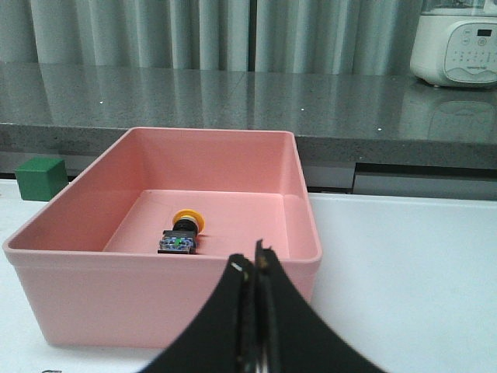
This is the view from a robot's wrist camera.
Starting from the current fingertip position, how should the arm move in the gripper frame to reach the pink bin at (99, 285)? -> 115 mm to the left, 108 mm down, 146 mm forward.
